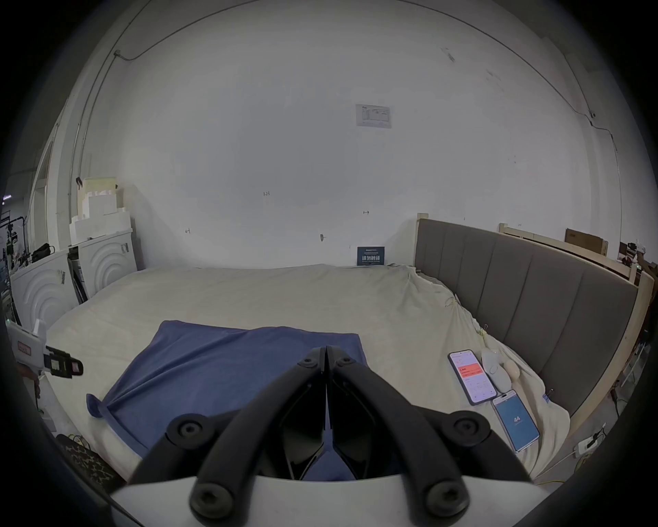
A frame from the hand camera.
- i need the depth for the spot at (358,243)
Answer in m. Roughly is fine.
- ~1.20 m
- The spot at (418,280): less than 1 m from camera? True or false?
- true
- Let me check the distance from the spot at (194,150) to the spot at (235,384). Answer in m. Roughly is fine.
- ~1.44 m
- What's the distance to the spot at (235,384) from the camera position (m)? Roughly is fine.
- ~0.35 m
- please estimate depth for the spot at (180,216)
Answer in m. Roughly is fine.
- ~1.12 m
